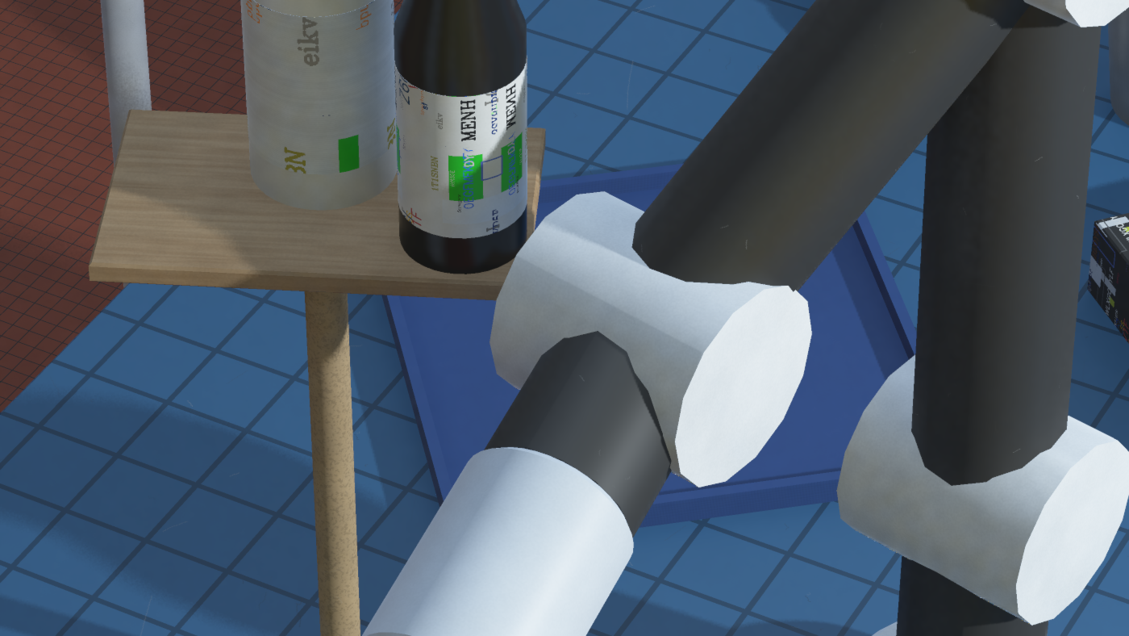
**Question:** How far is the spot at [1099, 479] from where the picture was taken?
**Answer:** 145 centimeters.

**Question:** Distance between the spot at [876, 494] and the spot at [911, 128] please
**Answer:** 19 centimeters.

**Question:** Estimate depth: the spot at [606, 174].
**Answer:** 181 centimeters.

**Question:** How far is the spot at [876, 494] from me, looking through this camera?
**Answer:** 145 centimeters.

**Question:** What's the camera's distance to the spot at [1010, 78]?
**Answer:** 132 centimeters.

